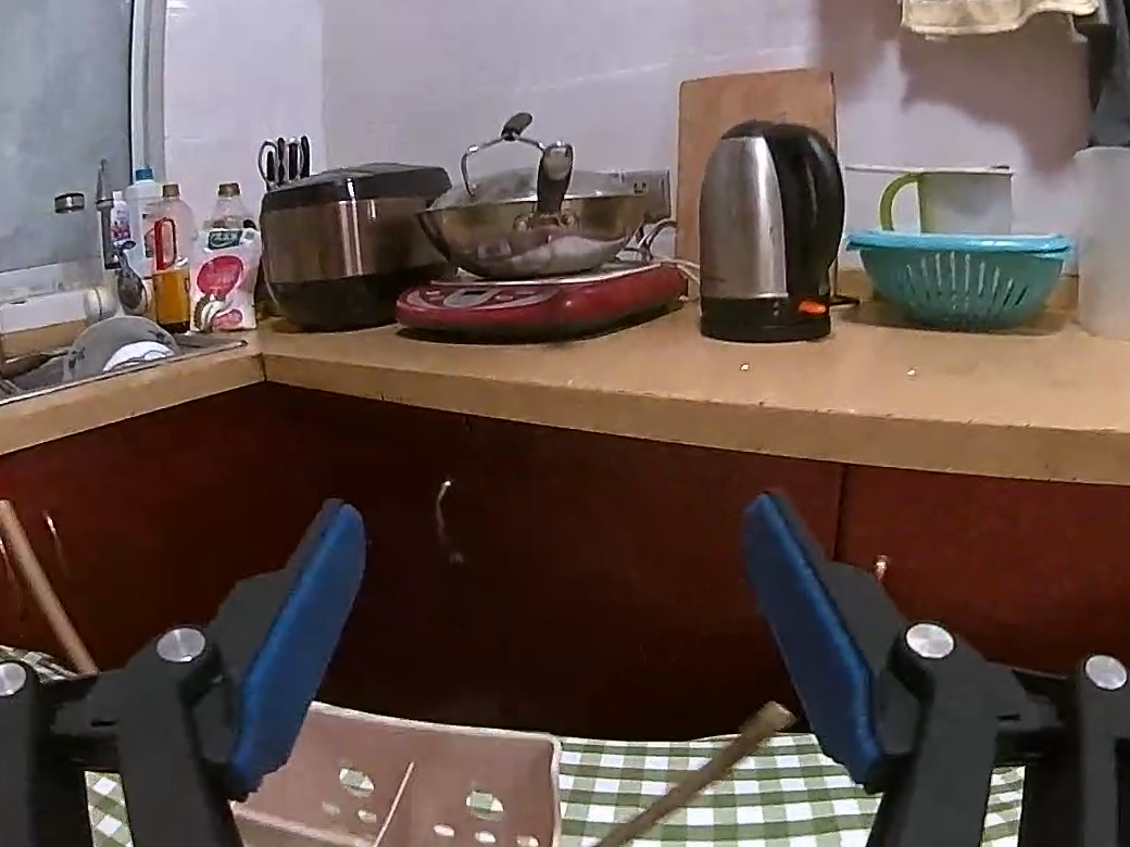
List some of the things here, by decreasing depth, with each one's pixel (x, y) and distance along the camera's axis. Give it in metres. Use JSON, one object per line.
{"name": "wooden cutting board", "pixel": [710, 106], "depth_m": 1.010}
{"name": "red induction cooker", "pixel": [469, 307], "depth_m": 0.778}
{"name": "electric kettle", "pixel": [771, 207], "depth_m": 0.665}
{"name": "teal plastic basket", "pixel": [939, 281], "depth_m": 0.650}

